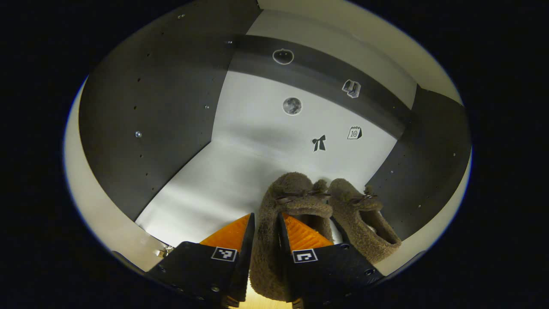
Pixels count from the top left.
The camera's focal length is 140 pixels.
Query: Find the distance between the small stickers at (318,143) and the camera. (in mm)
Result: 314 millimeters.
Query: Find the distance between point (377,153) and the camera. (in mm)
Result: 314 millimeters.
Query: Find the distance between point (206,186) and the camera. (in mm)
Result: 209 millimeters.
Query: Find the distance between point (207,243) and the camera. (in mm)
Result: 68 millimeters.
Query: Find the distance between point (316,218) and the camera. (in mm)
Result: 127 millimeters.
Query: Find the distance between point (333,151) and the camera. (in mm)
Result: 325 millimeters.
